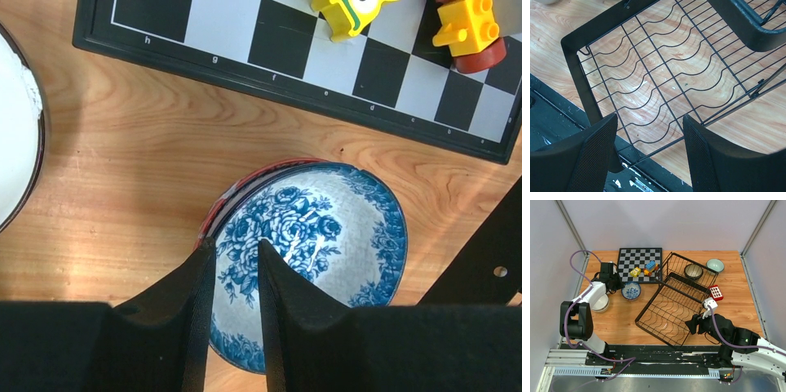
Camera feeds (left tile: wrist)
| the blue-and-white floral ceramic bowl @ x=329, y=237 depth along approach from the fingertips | 4 cm |
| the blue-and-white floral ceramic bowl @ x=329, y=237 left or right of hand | right |
